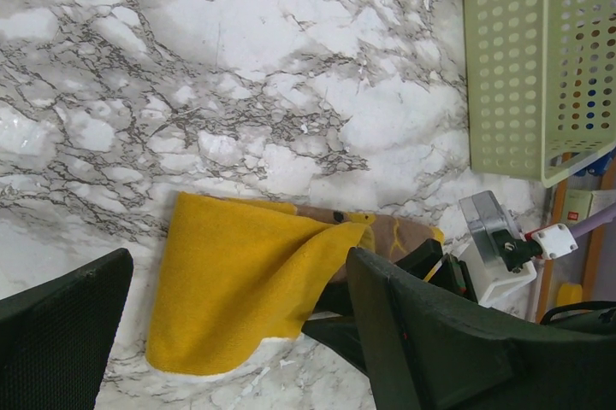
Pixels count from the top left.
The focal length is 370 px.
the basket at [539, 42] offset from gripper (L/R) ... right 29 cm
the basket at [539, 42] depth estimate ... 36 cm
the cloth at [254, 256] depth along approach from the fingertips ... 8 cm
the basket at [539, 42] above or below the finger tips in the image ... above
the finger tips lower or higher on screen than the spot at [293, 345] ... higher
